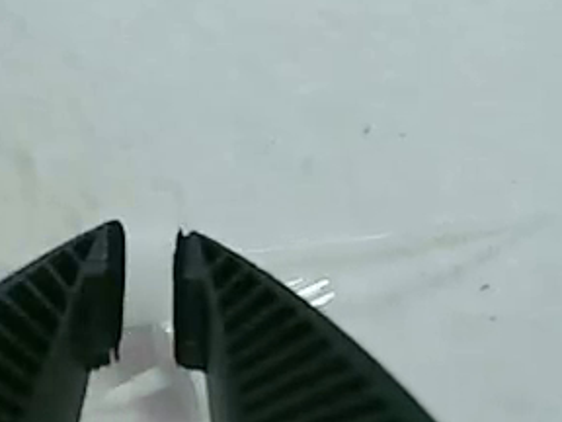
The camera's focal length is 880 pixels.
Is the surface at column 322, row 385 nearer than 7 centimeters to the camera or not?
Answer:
no
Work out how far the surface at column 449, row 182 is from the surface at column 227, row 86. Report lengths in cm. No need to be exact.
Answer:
7 centimeters
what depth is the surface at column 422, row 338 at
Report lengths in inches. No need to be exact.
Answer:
9 inches
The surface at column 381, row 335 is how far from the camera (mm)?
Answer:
225 millimeters
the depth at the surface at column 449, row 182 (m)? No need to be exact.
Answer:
0.26 meters
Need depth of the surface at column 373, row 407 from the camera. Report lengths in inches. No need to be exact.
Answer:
4 inches
